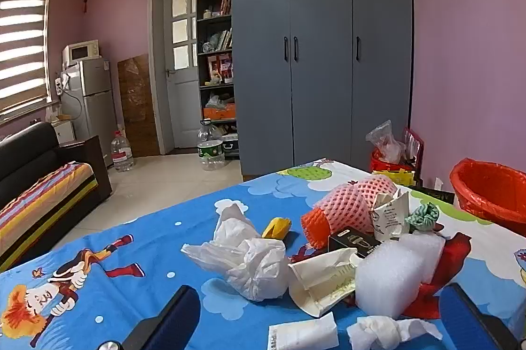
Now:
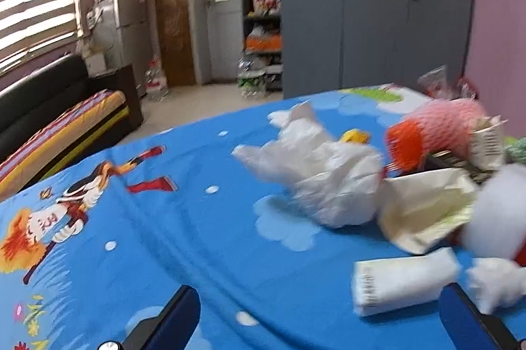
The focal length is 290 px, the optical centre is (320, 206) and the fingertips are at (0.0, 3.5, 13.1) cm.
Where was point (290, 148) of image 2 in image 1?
[221, 246]
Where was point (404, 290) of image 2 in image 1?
[297, 345]
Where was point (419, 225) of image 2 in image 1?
[320, 295]
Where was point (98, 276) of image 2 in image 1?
[93, 341]
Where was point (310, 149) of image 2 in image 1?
[234, 245]
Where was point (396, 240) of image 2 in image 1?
[304, 307]
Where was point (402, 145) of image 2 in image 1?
[313, 229]
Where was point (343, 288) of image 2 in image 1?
[262, 344]
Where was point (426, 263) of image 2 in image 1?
[315, 325]
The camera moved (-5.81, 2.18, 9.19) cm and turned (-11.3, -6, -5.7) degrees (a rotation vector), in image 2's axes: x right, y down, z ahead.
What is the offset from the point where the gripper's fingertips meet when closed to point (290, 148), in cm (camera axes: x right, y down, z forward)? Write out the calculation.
Match in image 1: (221, 246)
Lens distortion: too large to triangulate
Estimated depth ≈ 24.6 cm
Right of the camera = (x - centre x) × depth / focal length = (290 - 320) × 24.6 / 290 = -2.5 cm
Down from the camera = (y - centre y) × depth / focal length = (148 - 206) × 24.6 / 290 = -4.9 cm
Offset = (right, down, depth) - fingertips = (-2.5, -4.9, 24.6) - (0.0, 3.5, 13.1) = (-2.5, -8.4, 11.5) cm
Would the fingertips close on that exact spot? no
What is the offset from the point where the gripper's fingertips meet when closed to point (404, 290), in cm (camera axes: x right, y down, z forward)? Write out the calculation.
Match in image 1: (297, 345)
Lens distortion: too large to triangulate
Estimated depth ≈ 17.7 cm
Right of the camera ≈ 5.4 cm
Down from the camera ≈ 5.4 cm
Offset = (right, down, depth) - fingertips = (5.4, 5.4, 17.7) - (0.0, 3.5, 13.1) = (5.4, 1.9, 4.6) cm
Would the fingertips close on that exact spot? no
